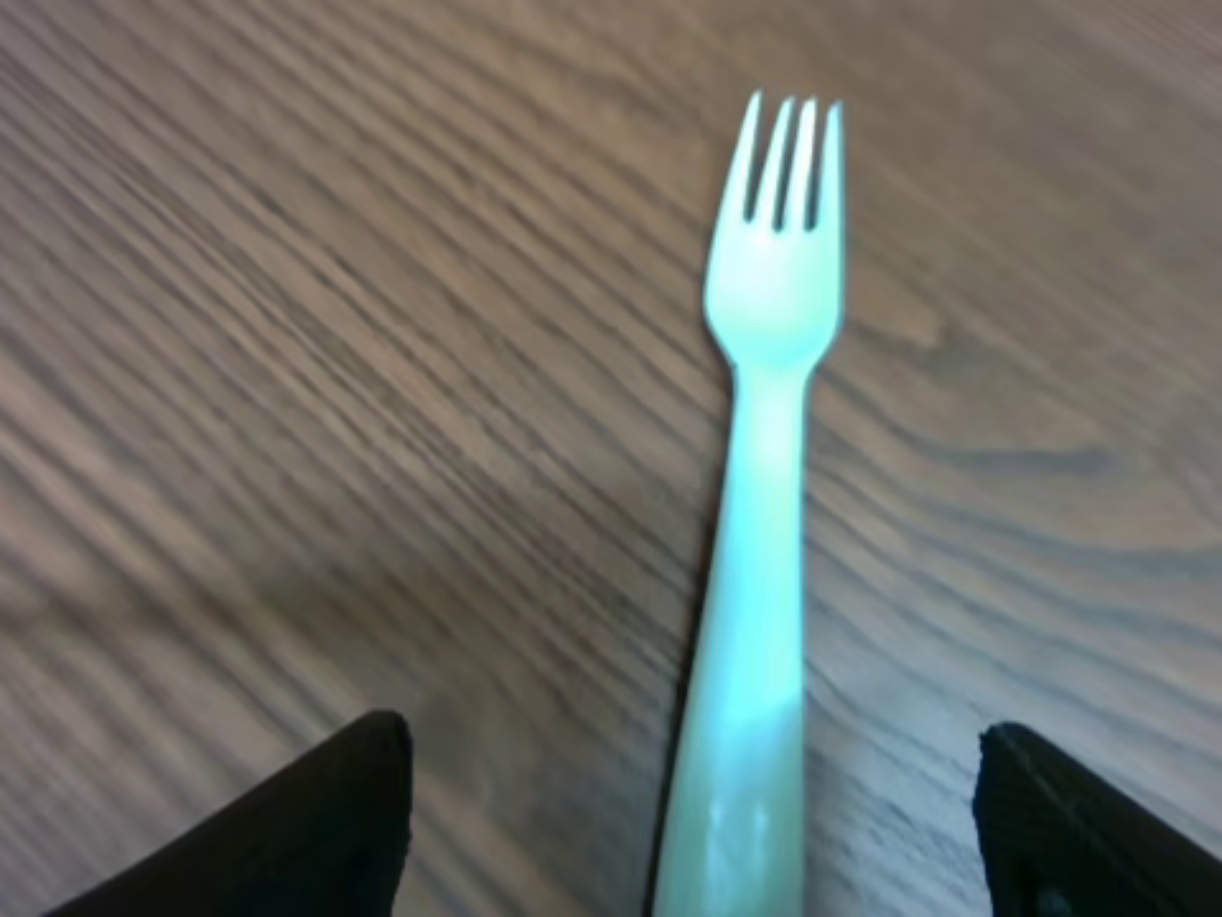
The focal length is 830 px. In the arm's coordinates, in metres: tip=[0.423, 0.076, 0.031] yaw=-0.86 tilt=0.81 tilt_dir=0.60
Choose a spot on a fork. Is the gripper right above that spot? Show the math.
Fork: at (731, 839)
Where the gripper would land: (668, 756)
Error right in the picture ~ 0.009 m
Error up in the picture ~ -0.012 m
Picture right, in the arm's axes = (cos(yaw), sin(yaw)) = (cos(-0.86), sin(-0.86)) = (0.652, -0.758)
Picture up, in the arm's axes = (-sin(yaw), cos(yaw)) = (0.758, 0.652)
Move = error right * picture right + error up * picture up = 0.009 * (0.652, -0.758) + (-0.012) * (0.758, 0.652) = (-0.003, -0.015) m
Goal = tip + move = (0.423, 0.076) + (-0.003, -0.015) = (0.420, 0.061) m
Distance to move = sqrt((-0.003)**2 + (-0.015)**2) = 0.015 m
Lined up (within 0.02 m)? 0.015 < 0.02, so yes
